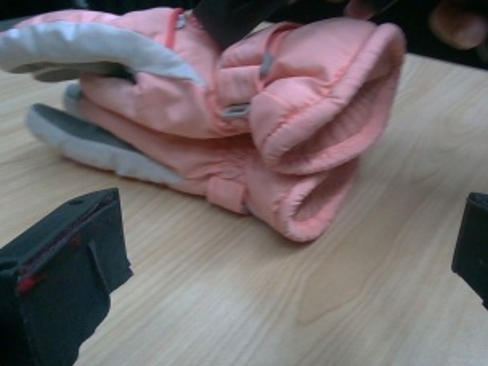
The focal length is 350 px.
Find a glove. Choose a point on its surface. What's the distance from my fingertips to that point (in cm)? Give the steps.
Where the fingertips would meet: pixel (286, 216), depth ~ 11.4 cm
Glove: pixel (212, 167), depth ~ 19.5 cm
Ahead = object depth - fingertip depth = 19.5 - 11.4 = 8.1 cm
Right of the fingertips ~ -3.4 cm
Down from the fingertips ~ -2.2 cm
Total distance = sqrt(ahead**2 + right**2 + down**2) = sqrt(8.1**2 + (-3.4)**2 + (-2.2)**2) = 9.1 cm
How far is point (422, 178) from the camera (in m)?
0.23
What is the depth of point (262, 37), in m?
0.16
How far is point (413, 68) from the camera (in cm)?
37.9
